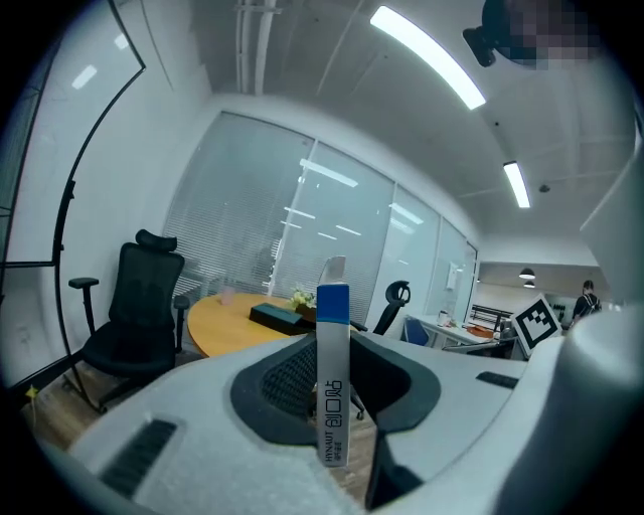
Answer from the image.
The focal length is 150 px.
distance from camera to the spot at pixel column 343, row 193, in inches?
Roughly 60 inches.
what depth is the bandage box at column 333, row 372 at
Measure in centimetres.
Roughly 9 centimetres.
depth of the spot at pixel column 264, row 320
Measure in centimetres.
Roughly 69 centimetres.
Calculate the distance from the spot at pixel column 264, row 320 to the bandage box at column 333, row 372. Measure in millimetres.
Roughly 722 millimetres.
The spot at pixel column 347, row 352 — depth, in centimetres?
Roughly 9 centimetres.
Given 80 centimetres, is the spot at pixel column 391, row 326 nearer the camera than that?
No.
